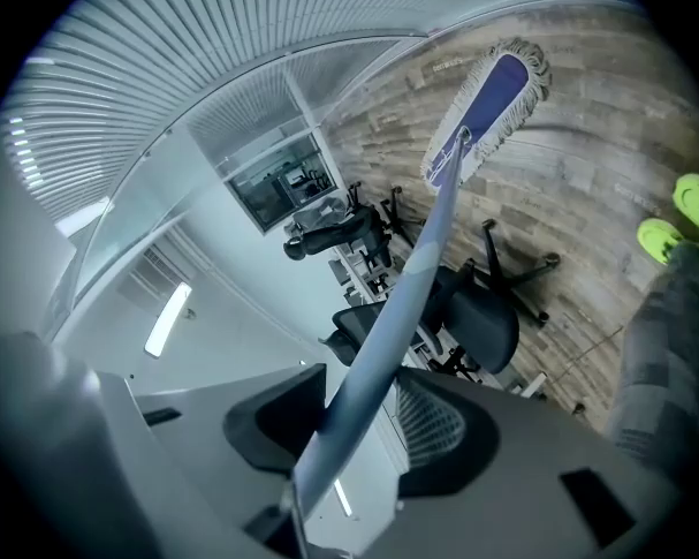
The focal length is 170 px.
In camera coordinates, the spot at column 384, row 350 has a depth of 0.10 m.
The distance between the lens and the spot at column 256, row 247 is 3.36 m.
The spot at column 448, row 348 has a depth from the camera of 2.69 m.
From the look of it, the spot at column 308, row 291 is 4.33 m from the camera.
The straight-line distance between the spot at column 245, row 229 and the spot at column 334, row 236 is 2.56 m.
Of the spot at column 334, row 236 and the spot at column 324, row 168, the one nearer the lens is the spot at column 334, row 236.
The depth of the spot at column 245, row 229 is 3.13 m.
